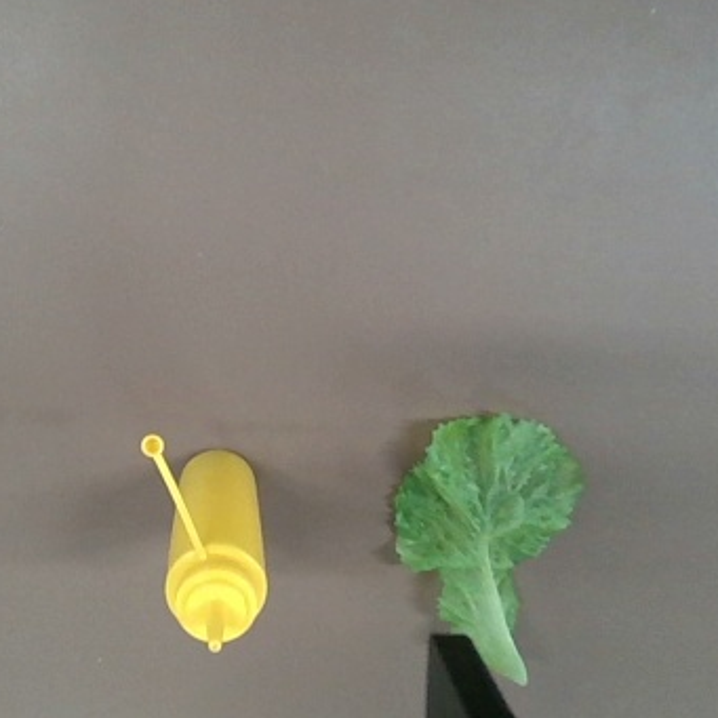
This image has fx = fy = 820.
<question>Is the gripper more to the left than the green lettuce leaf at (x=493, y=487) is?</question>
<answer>Yes</answer>
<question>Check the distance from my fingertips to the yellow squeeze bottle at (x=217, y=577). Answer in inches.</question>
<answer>8.1 in</answer>
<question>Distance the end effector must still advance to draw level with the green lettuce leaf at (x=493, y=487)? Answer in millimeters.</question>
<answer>333 mm</answer>
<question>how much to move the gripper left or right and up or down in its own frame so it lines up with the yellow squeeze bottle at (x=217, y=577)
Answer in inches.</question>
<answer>0.1 in to the left, 2.5 in down</answer>
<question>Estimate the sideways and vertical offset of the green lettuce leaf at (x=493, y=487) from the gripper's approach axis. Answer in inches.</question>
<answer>6.5 in to the right, 2.4 in down</answer>
